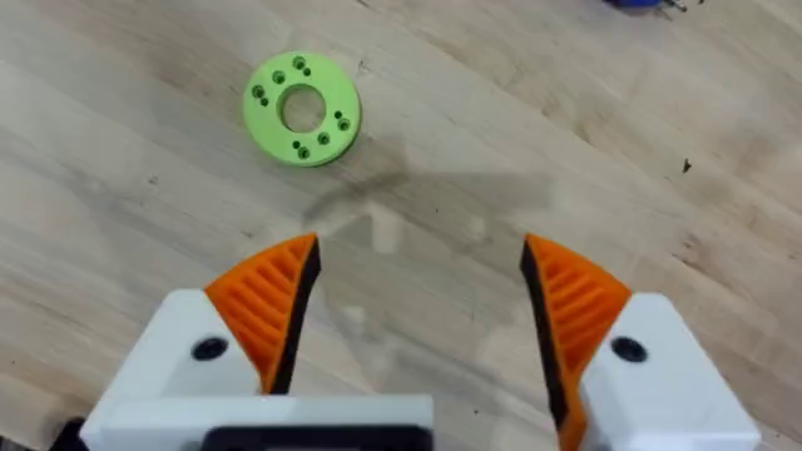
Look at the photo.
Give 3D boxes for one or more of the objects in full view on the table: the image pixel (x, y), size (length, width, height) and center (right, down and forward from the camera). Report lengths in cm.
1. green ring disc: [266, 92], [8.5, 8.3, 2.0], [-7.6, -9.0, 35.9] cm

